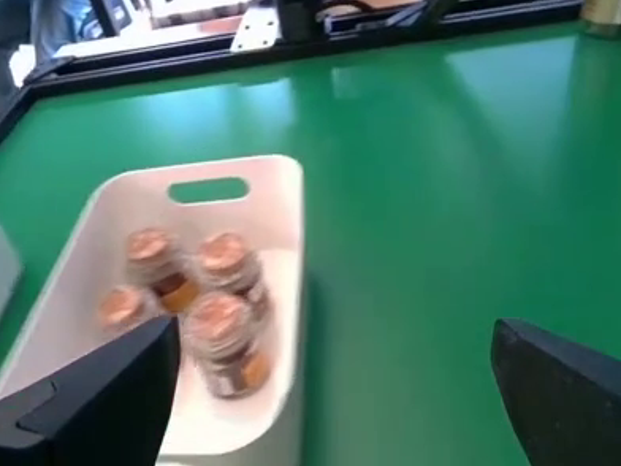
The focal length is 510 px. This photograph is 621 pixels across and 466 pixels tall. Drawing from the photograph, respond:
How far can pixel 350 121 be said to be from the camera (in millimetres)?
503

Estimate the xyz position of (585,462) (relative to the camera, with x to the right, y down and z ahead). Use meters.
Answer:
(0.042, 0.035, 0.079)

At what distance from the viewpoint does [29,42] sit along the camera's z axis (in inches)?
99.70

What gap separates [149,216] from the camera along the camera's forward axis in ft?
1.186

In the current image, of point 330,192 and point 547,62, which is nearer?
point 330,192

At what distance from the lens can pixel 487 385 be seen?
0.285 meters

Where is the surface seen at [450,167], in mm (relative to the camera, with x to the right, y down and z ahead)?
(113, -53, 428)

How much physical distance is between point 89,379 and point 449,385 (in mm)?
251

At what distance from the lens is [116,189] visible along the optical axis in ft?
1.123

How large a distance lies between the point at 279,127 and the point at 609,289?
12.58 inches

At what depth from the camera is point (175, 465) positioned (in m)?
0.214

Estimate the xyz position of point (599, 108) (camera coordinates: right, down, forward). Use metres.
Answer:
(0.246, -0.106, 0.456)

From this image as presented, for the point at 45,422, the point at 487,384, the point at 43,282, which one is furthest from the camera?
the point at 43,282

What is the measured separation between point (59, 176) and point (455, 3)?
18.19 inches

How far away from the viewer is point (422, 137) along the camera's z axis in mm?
464

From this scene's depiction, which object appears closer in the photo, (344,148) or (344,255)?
(344,255)

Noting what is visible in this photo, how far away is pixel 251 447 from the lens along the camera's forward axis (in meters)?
0.200

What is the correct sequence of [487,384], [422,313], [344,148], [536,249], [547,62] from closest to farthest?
[487,384]
[422,313]
[536,249]
[344,148]
[547,62]

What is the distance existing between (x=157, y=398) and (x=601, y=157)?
41.5cm

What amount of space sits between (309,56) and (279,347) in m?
0.412

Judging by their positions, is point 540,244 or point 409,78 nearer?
point 540,244

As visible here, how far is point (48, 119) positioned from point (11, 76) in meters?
2.388

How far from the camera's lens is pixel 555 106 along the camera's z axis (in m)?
0.466
